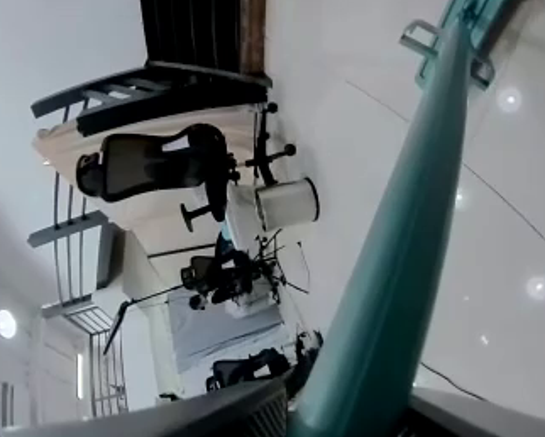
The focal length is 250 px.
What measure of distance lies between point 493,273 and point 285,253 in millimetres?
1692

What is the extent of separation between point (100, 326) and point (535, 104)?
5.657 m

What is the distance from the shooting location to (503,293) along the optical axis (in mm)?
328

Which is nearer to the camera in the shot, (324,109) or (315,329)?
(324,109)

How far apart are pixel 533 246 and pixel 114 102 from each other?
1.861 m

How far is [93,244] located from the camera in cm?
312.6

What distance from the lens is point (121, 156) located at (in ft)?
4.119

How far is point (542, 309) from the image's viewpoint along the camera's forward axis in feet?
0.824

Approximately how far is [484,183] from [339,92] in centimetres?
56.3

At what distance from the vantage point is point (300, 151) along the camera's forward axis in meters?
1.228

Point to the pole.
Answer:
(369, 326)

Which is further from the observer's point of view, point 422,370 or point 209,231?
point 209,231

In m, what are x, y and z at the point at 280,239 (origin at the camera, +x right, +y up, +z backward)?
(0.057, -0.165, -2.028)

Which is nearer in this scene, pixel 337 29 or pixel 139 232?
pixel 337 29

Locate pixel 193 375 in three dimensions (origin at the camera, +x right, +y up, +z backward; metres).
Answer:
(-1.154, -2.062, -3.096)

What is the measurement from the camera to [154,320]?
13.066 feet

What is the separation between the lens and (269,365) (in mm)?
2044

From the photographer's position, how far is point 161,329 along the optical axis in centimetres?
388.7
